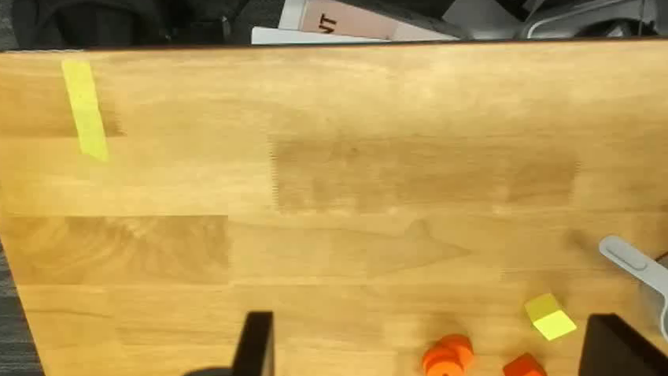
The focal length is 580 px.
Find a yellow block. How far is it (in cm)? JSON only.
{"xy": [552, 322], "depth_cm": 54.7}
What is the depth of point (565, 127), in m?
0.491
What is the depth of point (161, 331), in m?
0.613
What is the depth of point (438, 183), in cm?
52.0
